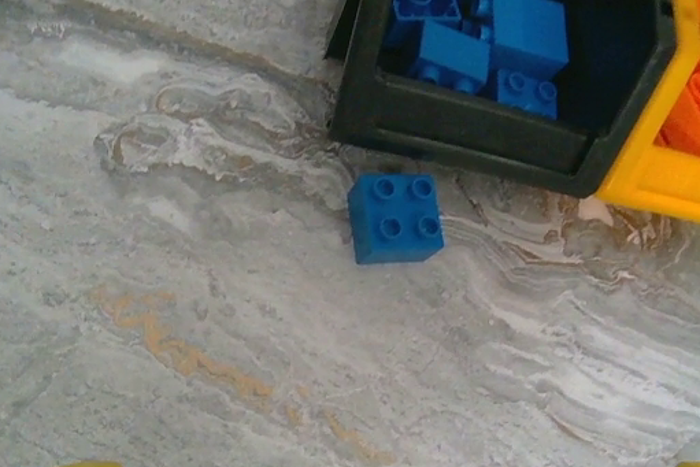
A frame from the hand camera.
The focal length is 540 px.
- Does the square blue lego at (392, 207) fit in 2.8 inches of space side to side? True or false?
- True.
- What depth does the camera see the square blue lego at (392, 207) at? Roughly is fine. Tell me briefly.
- Close to 8 inches.
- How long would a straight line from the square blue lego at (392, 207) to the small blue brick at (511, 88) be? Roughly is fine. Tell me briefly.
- About 3 inches apart.
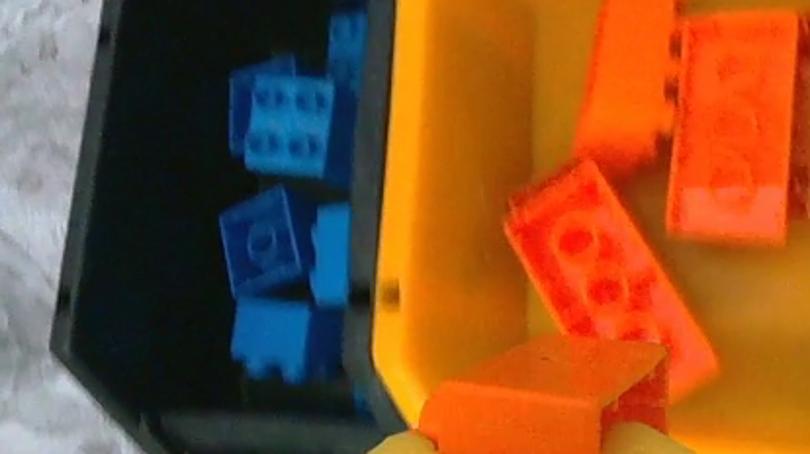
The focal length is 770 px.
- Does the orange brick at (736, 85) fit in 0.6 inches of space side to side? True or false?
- False.
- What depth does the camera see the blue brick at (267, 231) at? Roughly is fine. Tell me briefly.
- Close to 11 inches.
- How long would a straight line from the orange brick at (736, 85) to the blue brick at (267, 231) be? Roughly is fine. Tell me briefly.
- About 7 inches apart.
